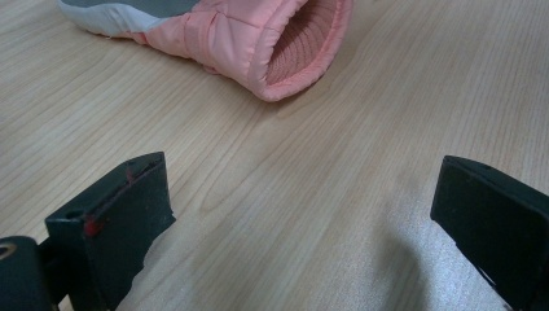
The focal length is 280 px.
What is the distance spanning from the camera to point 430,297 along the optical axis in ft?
0.317

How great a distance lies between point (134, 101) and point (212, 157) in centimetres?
6.4

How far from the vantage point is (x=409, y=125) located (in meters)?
0.138

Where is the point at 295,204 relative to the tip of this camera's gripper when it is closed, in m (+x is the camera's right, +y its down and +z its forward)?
(-0.001, 0.013, 0.005)

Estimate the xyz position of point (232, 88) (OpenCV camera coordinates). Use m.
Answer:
(-0.024, -0.038, 0.160)

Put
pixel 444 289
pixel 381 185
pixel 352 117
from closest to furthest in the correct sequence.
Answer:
pixel 444 289
pixel 381 185
pixel 352 117

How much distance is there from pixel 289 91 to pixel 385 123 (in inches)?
1.98

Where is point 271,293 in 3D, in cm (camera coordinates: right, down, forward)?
(-0.1, 4.9, 10.0)

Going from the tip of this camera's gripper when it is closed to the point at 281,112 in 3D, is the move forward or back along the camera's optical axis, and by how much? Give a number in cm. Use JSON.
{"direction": "forward", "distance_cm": 3.4}

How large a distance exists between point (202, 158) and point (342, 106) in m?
0.076

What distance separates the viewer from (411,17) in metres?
0.187

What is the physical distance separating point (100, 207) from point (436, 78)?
0.168m

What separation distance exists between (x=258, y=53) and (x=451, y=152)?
0.098 m

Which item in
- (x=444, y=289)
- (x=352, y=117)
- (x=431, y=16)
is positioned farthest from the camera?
(x=431, y=16)

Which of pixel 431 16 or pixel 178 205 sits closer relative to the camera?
pixel 178 205

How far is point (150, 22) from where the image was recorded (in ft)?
0.536

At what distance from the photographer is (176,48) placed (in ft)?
0.530

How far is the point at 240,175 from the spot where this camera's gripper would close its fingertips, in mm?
29

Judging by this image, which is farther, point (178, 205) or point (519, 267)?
point (178, 205)

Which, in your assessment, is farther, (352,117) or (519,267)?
(352,117)

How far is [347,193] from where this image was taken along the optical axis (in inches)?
4.72

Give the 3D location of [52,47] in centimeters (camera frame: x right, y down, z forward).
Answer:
(-15.5, -7.6, 19.5)

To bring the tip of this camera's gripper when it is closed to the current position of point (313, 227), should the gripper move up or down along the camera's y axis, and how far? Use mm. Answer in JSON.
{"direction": "down", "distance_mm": 21}

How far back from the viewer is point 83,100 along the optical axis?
0.162m

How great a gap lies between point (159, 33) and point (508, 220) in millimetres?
178

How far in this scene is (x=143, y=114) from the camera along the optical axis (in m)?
0.152

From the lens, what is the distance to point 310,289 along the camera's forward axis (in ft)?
0.328
